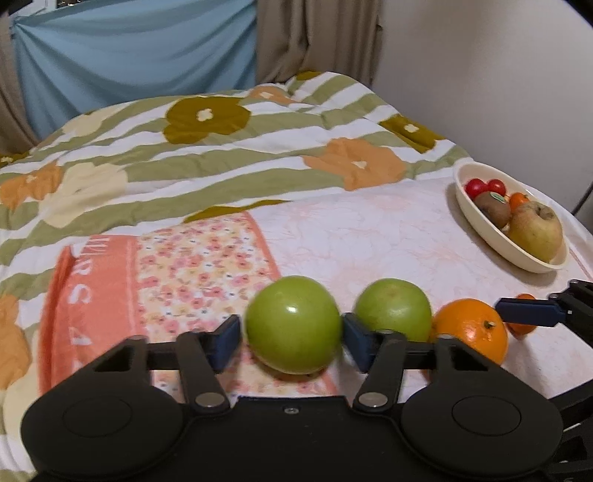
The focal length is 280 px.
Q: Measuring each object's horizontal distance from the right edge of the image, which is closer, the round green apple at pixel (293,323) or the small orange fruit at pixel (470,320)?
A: the small orange fruit
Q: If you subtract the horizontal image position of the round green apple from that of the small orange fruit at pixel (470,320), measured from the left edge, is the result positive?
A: yes
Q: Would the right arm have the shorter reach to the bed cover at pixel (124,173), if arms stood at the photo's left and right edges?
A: no
